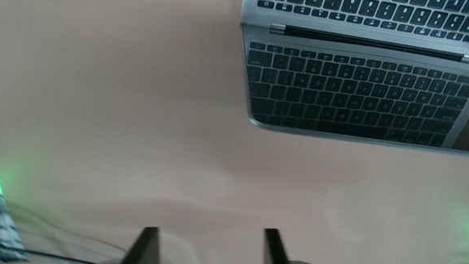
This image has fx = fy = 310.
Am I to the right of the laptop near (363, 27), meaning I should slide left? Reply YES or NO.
NO
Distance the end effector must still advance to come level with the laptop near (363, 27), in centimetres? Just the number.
18.0
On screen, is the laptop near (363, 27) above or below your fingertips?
above
